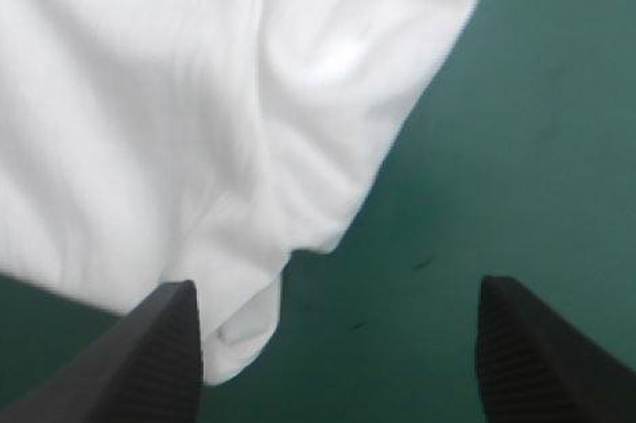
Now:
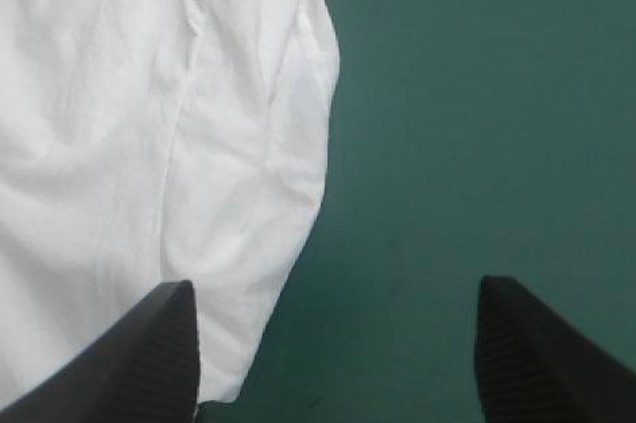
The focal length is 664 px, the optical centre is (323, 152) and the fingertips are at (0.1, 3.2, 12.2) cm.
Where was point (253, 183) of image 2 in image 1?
out of view
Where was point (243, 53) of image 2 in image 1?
out of view
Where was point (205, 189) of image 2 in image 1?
out of view
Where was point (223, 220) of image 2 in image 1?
[341, 15]
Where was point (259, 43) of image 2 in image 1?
out of view
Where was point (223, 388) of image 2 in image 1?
[321, 235]
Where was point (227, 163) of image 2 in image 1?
out of view
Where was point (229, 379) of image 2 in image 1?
[331, 225]
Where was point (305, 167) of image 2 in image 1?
out of view
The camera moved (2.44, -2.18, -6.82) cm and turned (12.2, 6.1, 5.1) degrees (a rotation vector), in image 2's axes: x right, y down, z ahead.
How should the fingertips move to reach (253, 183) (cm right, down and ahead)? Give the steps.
In image 1: out of view, so can't triangulate
Depth by eye ≈ 29.5 cm
Right of the camera = (x − centre x) × depth ÷ focal length = (253 − 323) × 29.5 ÷ 664 = -3.1 cm
Down from the camera = (y − centre y) × depth ÷ focal length = (183 − 152) × 29.5 ÷ 664 = 1.4 cm
From the fingertips = (right, down, depth) − fingertips = (-3.1, 1.4, 29.5) − (0.1, 3.2, 12.2) = (-3.2, -1.8, 17.3) cm
Is that point where the fingertips would close? no
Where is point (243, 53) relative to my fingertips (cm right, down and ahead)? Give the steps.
In image 1: out of view, so can't triangulate
Depth by eye ≈ 29.8 cm
Right of the camera = (x − centre x) × depth ÷ focal length = (243 − 323) × 29.8 ÷ 664 = -3.6 cm
Down from the camera = (y − centre y) × depth ÷ focal length = (53 − 152) × 29.8 ÷ 664 = -4.4 cm
From the fingertips = (right, down, depth) − fingertips = (-3.6, -4.4, 29.8) − (0.1, 3.2, 12.2) = (-3.7, -7.6, 17.6) cm
Is that point where the fingertips would close? no
